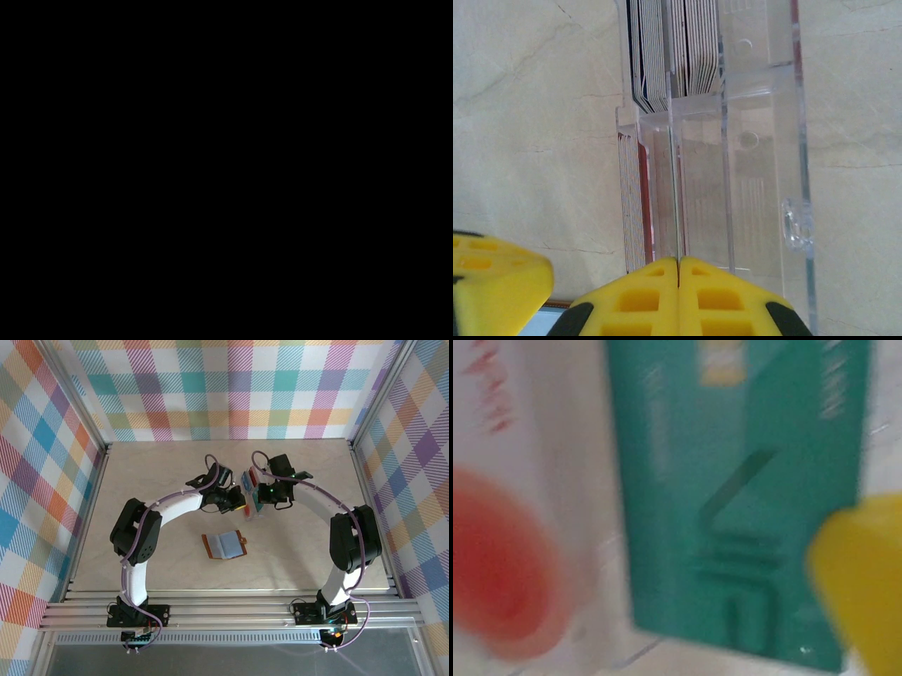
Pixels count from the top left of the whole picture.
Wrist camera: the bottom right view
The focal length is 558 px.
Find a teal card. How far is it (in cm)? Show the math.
Location: (739, 529)
Opposite edges: (620, 487), (858, 487)
Apparent span = 858 - 620 = 238 px
Physical span ≈ 5.3 cm
Depth = focal length * physical span / apparent span = 558 * 5.3 / 238 = 12.4 cm
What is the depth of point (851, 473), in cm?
11.4
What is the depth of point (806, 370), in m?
0.11
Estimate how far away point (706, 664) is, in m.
0.28
